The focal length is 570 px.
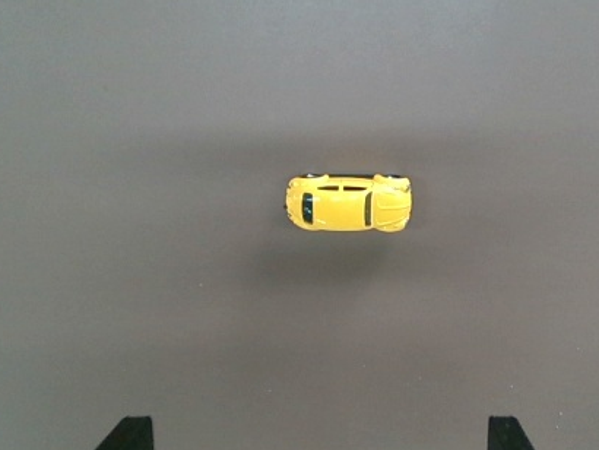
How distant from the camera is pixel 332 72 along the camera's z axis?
18.10 inches

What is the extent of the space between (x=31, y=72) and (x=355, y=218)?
0.951 feet

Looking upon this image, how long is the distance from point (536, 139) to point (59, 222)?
421mm

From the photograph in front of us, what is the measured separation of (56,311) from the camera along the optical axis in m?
0.548

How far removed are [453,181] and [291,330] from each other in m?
0.203

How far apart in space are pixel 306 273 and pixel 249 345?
91 millimetres

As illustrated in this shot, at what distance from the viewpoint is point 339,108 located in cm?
46.9

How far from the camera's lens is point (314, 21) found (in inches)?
17.64

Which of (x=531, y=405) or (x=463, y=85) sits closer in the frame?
(x=463, y=85)

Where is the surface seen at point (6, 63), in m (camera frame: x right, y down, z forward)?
(-0.236, -0.131, 0.480)

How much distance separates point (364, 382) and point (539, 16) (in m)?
0.361

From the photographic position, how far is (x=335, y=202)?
457mm

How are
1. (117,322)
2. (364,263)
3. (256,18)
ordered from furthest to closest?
(117,322)
(364,263)
(256,18)

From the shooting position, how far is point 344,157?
0.481 meters

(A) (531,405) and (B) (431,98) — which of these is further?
(A) (531,405)

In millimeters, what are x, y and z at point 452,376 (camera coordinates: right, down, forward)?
(147, 145, 535)

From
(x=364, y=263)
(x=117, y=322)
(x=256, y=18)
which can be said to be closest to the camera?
(x=256, y=18)

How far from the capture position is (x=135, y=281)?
1.747 feet

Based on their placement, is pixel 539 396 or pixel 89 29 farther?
pixel 539 396

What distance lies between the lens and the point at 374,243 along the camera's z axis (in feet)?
1.647

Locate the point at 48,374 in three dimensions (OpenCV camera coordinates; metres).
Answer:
(-0.238, 0.143, 0.570)

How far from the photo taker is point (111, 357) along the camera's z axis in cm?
55.8

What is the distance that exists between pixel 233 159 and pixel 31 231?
0.633 feet
